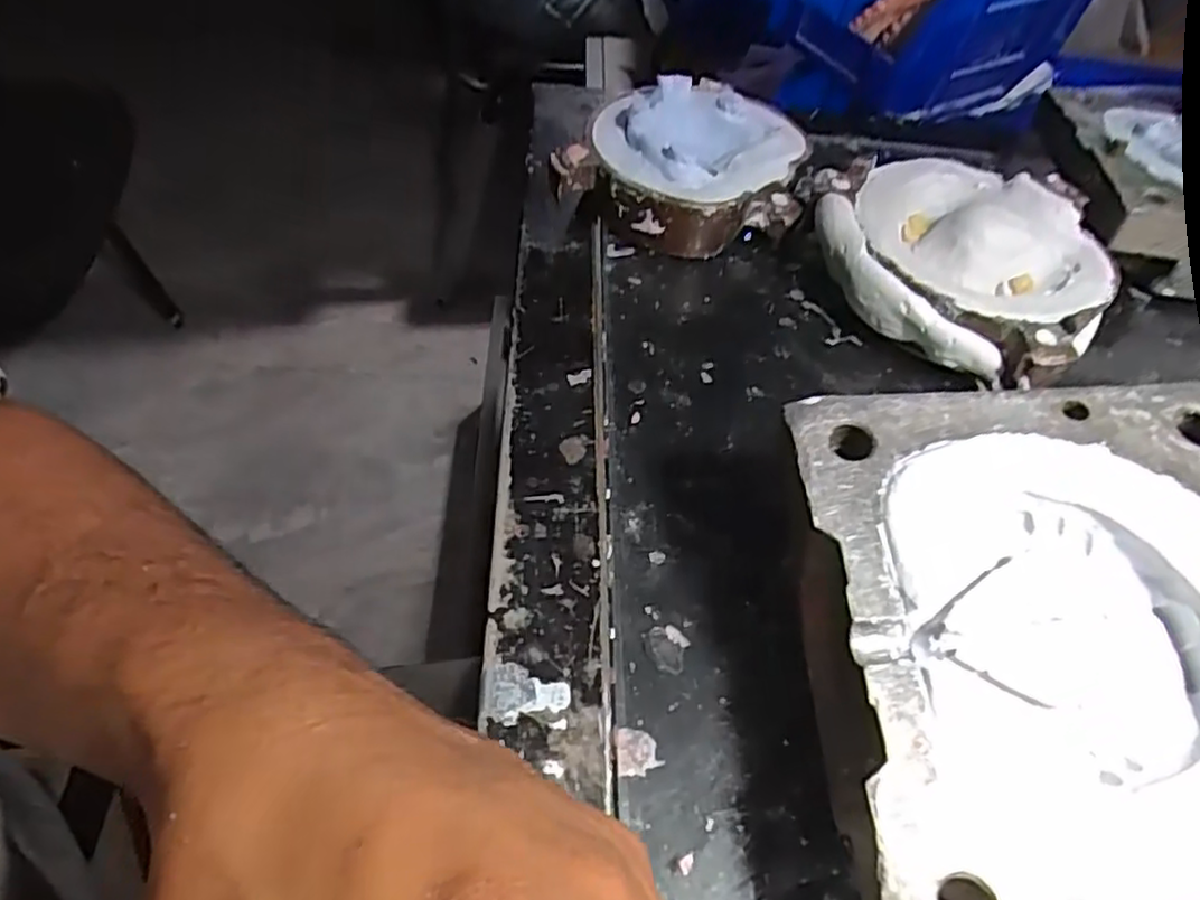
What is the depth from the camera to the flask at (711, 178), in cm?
33.2
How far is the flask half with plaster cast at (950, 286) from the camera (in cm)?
30.7
